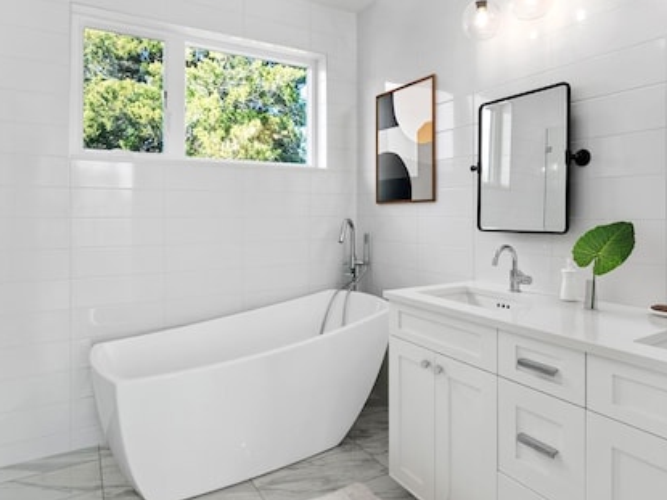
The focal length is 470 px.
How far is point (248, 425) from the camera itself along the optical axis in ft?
7.05

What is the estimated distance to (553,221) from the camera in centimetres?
185

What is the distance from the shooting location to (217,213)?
9.50 ft

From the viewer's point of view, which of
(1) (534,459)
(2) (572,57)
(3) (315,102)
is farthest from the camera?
(3) (315,102)

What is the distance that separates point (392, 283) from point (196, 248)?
1.21m

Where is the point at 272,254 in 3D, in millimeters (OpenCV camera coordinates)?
(-387, 21, 3078)

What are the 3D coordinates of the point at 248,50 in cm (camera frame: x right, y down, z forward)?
(-55, -132, 303)

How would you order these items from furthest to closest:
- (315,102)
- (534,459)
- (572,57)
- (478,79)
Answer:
1. (315,102)
2. (478,79)
3. (572,57)
4. (534,459)

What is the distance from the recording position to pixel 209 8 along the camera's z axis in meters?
2.79

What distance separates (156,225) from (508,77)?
6.67ft

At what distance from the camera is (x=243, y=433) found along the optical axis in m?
2.14

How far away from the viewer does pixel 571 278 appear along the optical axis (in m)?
1.68

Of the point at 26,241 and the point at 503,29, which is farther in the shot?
the point at 26,241

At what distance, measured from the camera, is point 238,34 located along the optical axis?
289 centimetres

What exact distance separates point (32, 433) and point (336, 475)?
5.07ft

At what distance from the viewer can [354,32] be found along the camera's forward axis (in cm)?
326

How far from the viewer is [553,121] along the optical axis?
1828mm

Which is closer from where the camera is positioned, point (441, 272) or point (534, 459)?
point (534, 459)

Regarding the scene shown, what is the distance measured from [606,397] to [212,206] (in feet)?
7.58

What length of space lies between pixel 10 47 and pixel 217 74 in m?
1.06

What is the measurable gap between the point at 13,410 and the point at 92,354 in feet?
1.91

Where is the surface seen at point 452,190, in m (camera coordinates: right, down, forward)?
(0.64, -0.32, 2.45)

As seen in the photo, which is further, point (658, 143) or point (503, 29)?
point (503, 29)
